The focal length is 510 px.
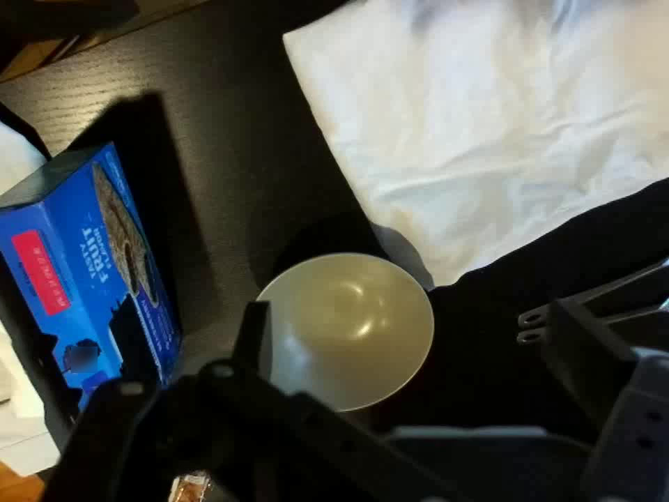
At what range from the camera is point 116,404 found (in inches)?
3.97

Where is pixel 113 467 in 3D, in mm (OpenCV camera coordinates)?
(-37, 37, 85)

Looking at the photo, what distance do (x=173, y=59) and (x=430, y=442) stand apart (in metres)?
0.368

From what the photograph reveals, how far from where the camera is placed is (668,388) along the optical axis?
0.109m

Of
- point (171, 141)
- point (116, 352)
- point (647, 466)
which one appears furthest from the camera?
point (171, 141)

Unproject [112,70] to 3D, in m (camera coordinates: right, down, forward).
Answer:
(-0.168, -0.137, 0.383)

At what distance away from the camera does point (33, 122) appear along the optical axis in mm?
392

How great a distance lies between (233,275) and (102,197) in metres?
0.148

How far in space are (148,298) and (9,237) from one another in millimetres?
157

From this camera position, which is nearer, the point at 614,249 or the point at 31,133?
the point at 31,133

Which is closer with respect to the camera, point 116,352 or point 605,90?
point 116,352

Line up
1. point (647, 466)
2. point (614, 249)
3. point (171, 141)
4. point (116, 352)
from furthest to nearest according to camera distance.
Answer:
point (614, 249)
point (171, 141)
point (116, 352)
point (647, 466)

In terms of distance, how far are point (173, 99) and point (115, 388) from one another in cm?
33.8

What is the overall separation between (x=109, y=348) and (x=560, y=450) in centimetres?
29.5

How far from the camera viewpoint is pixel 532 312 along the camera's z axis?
0.527m

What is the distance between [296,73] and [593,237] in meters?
0.317

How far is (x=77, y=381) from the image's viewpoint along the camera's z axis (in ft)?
1.016

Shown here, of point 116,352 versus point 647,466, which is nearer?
point 647,466

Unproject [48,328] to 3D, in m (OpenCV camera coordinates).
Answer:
(-0.166, 0.045, 0.291)

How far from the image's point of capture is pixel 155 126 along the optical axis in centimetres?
40.5

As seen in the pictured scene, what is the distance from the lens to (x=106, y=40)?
374 millimetres

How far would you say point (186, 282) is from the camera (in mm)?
468

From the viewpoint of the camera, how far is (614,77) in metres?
0.419
